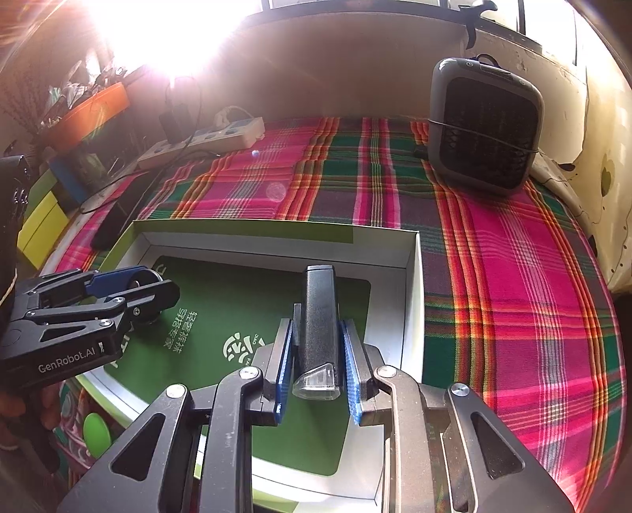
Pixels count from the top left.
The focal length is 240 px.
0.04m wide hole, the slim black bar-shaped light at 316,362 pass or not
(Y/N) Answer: Y
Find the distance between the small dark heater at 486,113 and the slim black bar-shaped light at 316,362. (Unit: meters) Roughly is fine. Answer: approximately 0.24m
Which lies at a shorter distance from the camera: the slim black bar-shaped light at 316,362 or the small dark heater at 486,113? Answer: the slim black bar-shaped light
